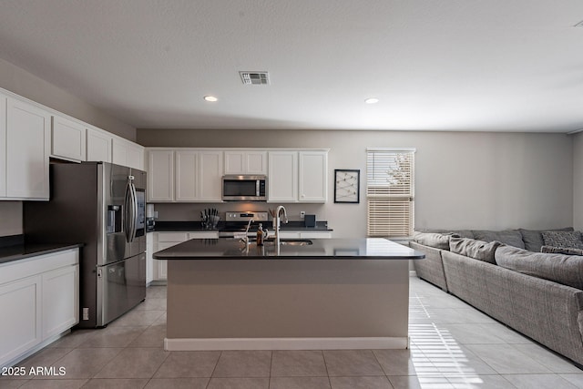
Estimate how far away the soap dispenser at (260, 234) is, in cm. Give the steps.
Endpoints: (260, 223), (259, 246)
True size ≈ 23.1 cm
Size in the image = √((260 - 259)² + (246 - 223)²) = 23 px
Focal length ≈ 310 px
Distance = focal length × true size / size in the image = 310 × 23.1 / 23 = 311.3 cm
